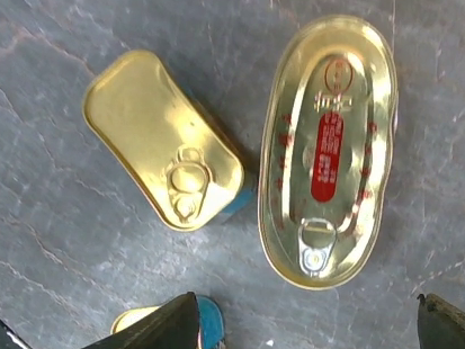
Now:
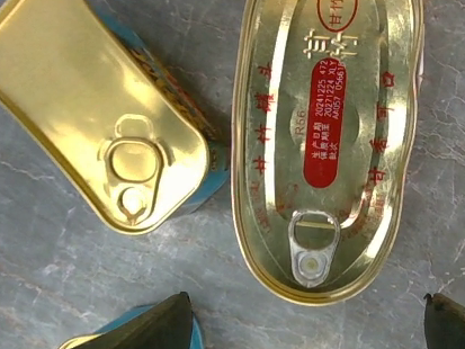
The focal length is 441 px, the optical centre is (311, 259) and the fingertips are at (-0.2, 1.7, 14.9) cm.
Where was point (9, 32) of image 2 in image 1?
[109, 85]
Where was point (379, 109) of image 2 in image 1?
[366, 148]
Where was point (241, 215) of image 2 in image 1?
[264, 220]
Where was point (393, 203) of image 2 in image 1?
[375, 215]
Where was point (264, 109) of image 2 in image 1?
[284, 145]
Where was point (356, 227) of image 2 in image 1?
[348, 232]
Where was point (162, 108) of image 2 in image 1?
[211, 142]
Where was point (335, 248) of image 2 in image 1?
[332, 247]
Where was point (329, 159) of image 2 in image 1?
[329, 181]
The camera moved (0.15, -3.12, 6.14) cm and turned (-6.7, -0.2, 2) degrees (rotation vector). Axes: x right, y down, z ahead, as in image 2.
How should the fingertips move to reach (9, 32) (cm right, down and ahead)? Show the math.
Same point in image 1: (109, 85)
Lens distortion: small
With the camera's turn undone = (109, 85) rotated by (6.7, 0.2, -2) degrees = (93, 30)
Disparity in x = 93 − 9 = 84 px
Pixels from centre = 93 − 311 = -218 px
Depth = (focal length × move right − pixels from centre × move ahead) ÷ disparity = (441 × 0.15 − (-218) × 6.14) ÷ 84 = (66.15 − (-1338.52)) ÷ 84 = 1404.67 ÷ 84 = 16.7 cm
Right of the camera ≈ -11.6 cm
Down from the camera ≈ -8.7 cm
From the fingertips = (right, down, depth) − fingertips = (-11.6, -8.7, 16.7) − (-0.2, 1.7, 14.9) = (-11.4, -10.4, 1.8) cm
Between the fingers? no
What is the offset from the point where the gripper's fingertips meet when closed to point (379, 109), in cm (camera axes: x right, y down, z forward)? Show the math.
Same point in image 1: (366, 148)
Lens distortion: small
With the camera's turn undone = (366, 148) rotated by (6.7, 0.2, -2) degrees = (365, 89)
Disparity in y = 89 − 109 = -20 px
Pixels from centre = 89 − 259 = -170 px
Depth = (focal length × move down − pixels from centre × move ahead) ÷ disparity = (441 × (-3.12) − (-170) × 6.14) ÷ (-20) = (-1375.92 − (-1043.8)) ÷ (-20) = -332.12 ÷ (-20) = 16.6 cm
Right of the camera = (x − centre x) × depth ÷ focal length = (379 − 311) × 16.6 ÷ 441 = 2.6 cm
Down from the camera = (y − centre y) × depth ÷ focal length = (109 − 259) × 16.6 ÷ 441 = -5.6 cm
From the fingertips = (right, down, depth) − fingertips = (2.6, -5.6, 16.6) − (-0.2, 1.7, 14.9) = (2.8, -7.3, 1.7) cm
Between the fingers? no
